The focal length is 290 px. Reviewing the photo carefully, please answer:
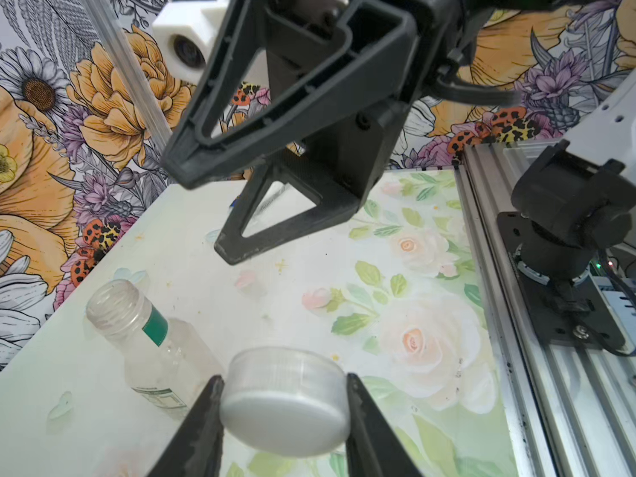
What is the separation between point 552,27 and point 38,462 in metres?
0.929

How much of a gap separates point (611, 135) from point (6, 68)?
0.809 meters

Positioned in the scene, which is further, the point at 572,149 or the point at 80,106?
the point at 80,106

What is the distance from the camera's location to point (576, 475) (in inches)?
10.62

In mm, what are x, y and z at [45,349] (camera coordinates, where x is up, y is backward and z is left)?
(-175, -437, 458)

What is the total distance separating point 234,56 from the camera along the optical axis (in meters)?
0.092

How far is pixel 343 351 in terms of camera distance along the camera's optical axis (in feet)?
1.206

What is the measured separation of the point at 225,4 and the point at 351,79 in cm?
10.3

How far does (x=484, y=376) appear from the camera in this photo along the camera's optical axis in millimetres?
329

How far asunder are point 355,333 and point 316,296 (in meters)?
0.078

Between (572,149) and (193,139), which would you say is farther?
(572,149)

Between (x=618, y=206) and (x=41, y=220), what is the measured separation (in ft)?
2.638

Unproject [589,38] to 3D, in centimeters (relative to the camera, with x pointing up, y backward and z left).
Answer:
(29.6, -49.4, -42.2)

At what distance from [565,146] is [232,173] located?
347 mm

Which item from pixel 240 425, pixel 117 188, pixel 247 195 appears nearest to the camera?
pixel 240 425

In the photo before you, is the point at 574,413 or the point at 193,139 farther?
the point at 574,413

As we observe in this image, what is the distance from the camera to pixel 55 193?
49.6 centimetres

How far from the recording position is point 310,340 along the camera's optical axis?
1.261ft

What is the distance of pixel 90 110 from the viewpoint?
0.557 metres

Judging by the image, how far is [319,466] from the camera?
11.42 inches

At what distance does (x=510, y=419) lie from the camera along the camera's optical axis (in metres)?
0.304

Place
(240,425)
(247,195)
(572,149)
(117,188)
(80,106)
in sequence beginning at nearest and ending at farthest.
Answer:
(240,425)
(247,195)
(572,149)
(80,106)
(117,188)

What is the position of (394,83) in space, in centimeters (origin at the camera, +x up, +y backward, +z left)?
(4.8, -9.8, -2.5)
